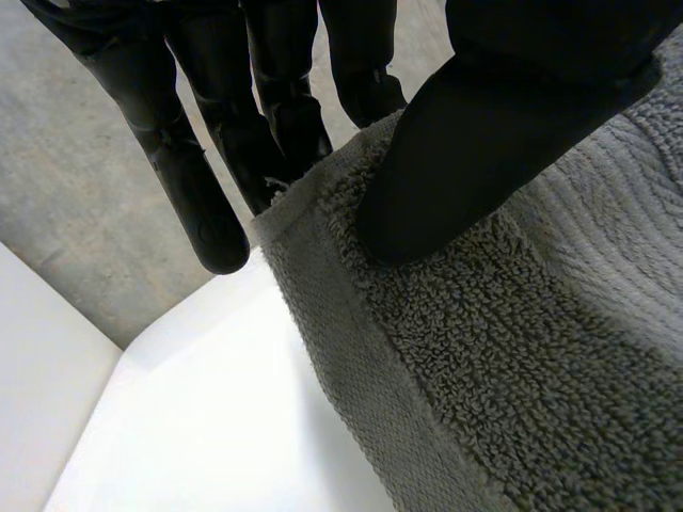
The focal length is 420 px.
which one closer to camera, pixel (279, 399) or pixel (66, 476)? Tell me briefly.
Pixel (279, 399), it seems.
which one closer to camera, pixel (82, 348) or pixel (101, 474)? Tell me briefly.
Pixel (101, 474), it seems.
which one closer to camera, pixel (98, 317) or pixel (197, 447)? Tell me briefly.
Pixel (197, 447), it seems.
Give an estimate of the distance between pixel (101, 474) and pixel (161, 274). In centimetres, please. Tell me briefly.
approx 27.0cm
